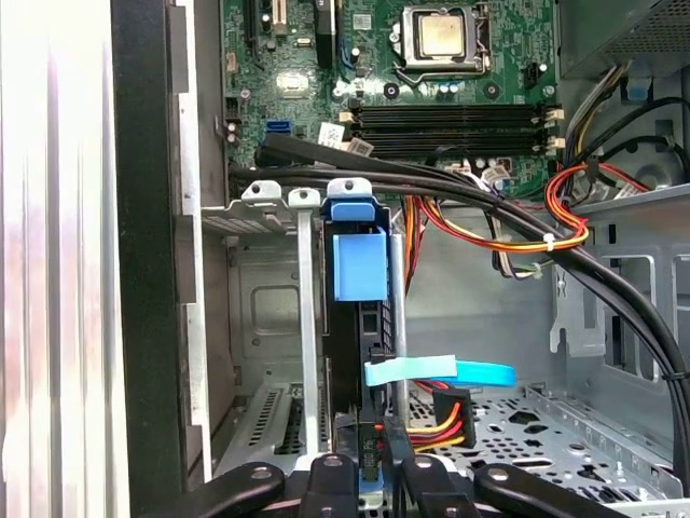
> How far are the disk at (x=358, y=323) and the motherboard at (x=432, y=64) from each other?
Approx. 8.9 in.
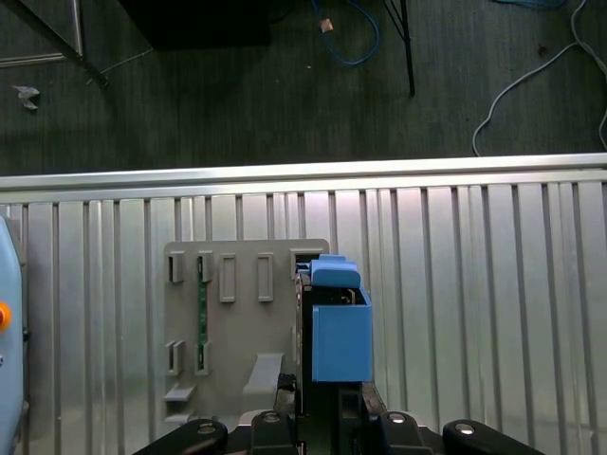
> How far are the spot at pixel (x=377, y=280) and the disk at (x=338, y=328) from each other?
Approx. 14.6 in.
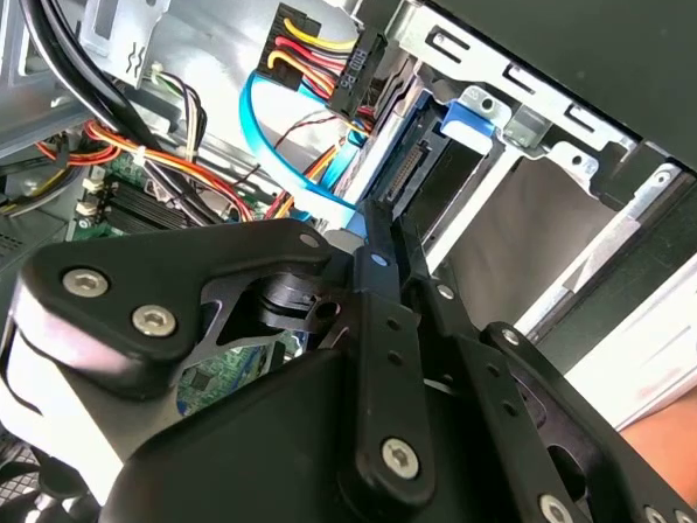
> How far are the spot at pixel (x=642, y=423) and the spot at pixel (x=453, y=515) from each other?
Approx. 17.8 in.
